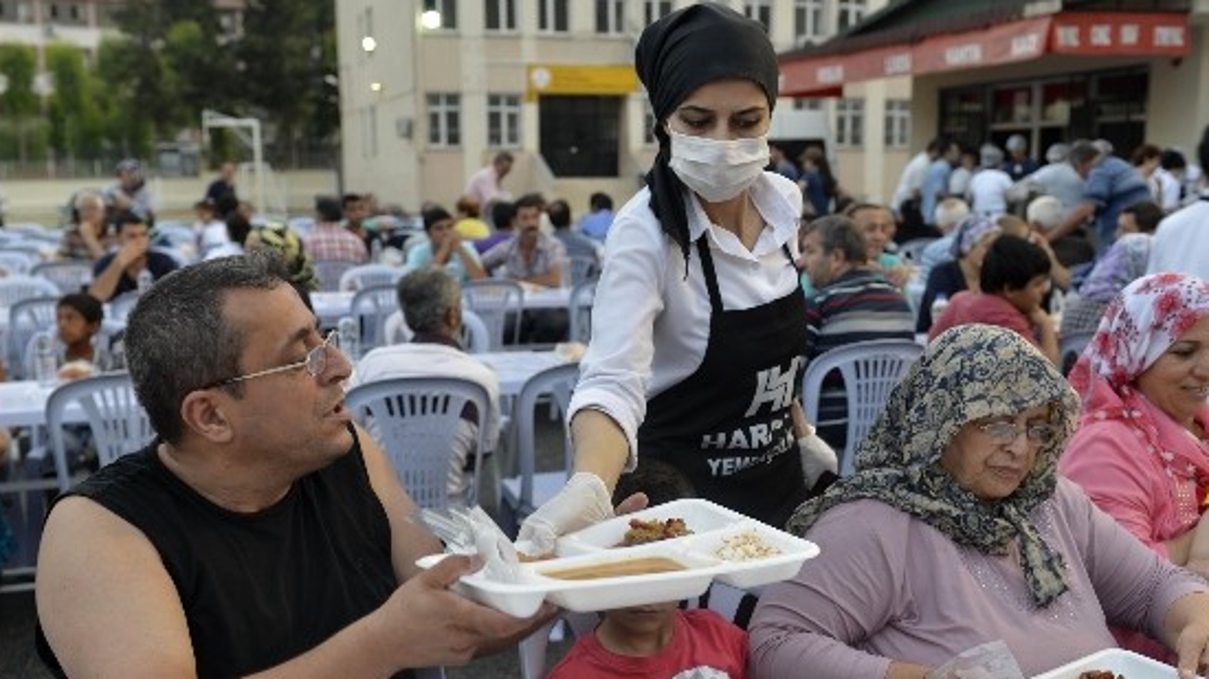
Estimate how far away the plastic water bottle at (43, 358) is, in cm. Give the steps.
Endpoints: (43, 331), (43, 381)
True span ≈ 24.3 cm
Span in the image = 381 − 331 = 50 px
Focal length ≈ 1140 px
Distance from the camera = focal length × true span ÷ span in the image = 1140 × 24.3 ÷ 50 = 554.0 cm
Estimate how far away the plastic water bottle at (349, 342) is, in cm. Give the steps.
Endpoints: (349, 315), (352, 363)
True span ≈ 25.0 cm
Span in the image = √((352 − 349)² + (363 − 315)²) = 48 px
Distance from the camera = focal length × true span ÷ span in the image = 1140 × 25.0 ÷ 48 = 593.8 cm
